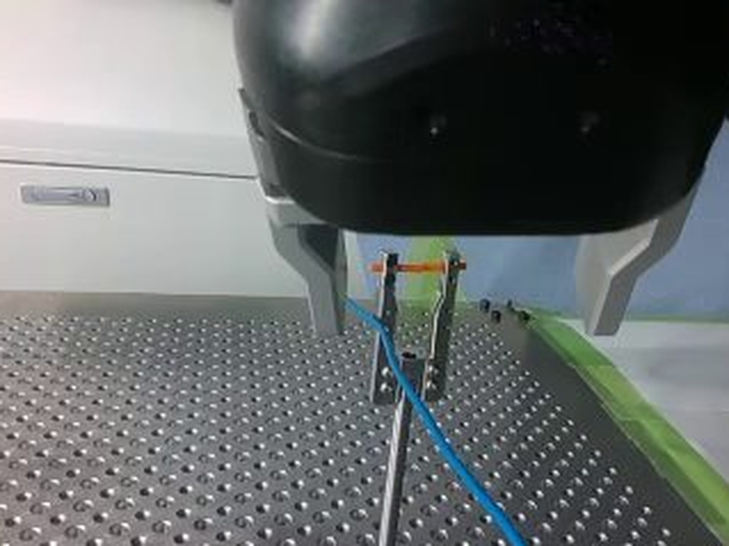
**Question:** How far does the camera sit from the two-pronged clip at (382,343)?
**Answer:** 0.270m

**Question:** What's the as-the-crow-flies distance from the slim post at (396,469) to the two-pronged clip at (382,343)?
**Answer:** 0.060m

**Question:** Tell me the distance from the camera to point (177,279).
**Answer:** 1.115m

**Question:** Depth reading at the slim post at (396,469)?
**Answer:** 0.291m

**Question:** Point (353,455) from point (1,515), distance?
**Answer:** 0.187m

**Question:** What's the distance to point (353,455) from the camera position?
**Answer:** 0.426m

**Question:** What distance is there between point (421,241) and point (259,254)?
**Answer:** 0.468m

